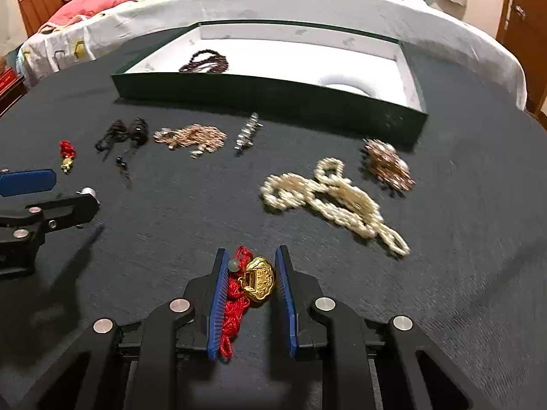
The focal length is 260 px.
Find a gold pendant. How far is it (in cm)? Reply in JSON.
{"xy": [257, 281], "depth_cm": 11.7}
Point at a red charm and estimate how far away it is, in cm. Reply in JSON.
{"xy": [239, 302], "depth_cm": 11.6}
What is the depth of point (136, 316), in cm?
11.8
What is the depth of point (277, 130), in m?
0.203
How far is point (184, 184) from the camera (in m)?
0.174
